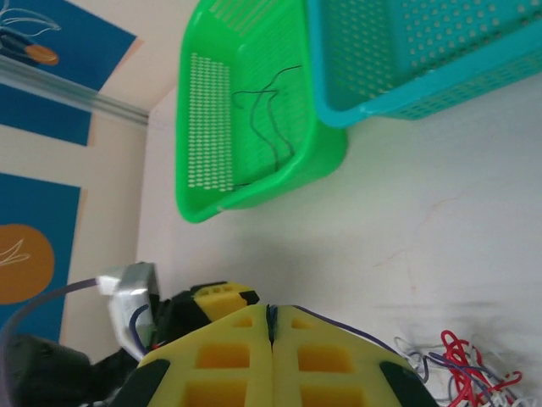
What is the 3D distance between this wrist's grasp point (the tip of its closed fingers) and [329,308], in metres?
0.290

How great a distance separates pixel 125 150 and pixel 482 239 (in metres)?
0.862

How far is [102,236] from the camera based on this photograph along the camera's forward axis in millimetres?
803

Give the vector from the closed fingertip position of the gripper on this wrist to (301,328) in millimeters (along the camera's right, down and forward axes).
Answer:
(6, -5, -17)

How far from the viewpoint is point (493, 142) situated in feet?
0.895

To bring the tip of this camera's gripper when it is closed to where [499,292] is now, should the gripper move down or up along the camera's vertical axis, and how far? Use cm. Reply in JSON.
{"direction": "down", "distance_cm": 3.4}

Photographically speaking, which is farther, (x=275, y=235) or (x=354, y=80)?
(x=275, y=235)

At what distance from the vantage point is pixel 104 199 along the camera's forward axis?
2.718 feet

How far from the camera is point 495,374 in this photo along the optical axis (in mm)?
245

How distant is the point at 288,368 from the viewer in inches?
2.42

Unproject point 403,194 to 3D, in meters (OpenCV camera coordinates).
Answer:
(0.131, -0.009, 0.324)

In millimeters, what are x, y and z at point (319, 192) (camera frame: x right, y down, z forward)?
(61, -14, 404)

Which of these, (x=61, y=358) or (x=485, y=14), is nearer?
(x=61, y=358)

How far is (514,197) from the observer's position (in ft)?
0.838

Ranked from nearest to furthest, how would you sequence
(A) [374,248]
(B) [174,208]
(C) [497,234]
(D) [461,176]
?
(C) [497,234], (D) [461,176], (A) [374,248], (B) [174,208]

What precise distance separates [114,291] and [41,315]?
1.857 feet

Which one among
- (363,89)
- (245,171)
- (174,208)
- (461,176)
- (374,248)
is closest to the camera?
(461,176)

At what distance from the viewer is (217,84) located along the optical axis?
56.1cm

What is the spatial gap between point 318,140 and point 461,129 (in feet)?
0.418

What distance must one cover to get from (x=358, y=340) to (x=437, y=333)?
0.834 feet

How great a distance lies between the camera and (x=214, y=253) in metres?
0.550

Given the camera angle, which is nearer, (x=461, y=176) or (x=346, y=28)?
(x=461, y=176)

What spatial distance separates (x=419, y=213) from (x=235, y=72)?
41.3 cm

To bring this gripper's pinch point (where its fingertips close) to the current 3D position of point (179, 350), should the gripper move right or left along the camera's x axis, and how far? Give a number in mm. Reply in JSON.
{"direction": "left", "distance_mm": 20}

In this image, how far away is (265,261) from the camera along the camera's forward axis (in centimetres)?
45.4

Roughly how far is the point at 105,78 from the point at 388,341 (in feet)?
2.683

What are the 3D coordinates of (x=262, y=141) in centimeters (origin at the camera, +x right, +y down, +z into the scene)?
(-1.1, -9.3, 50.0)
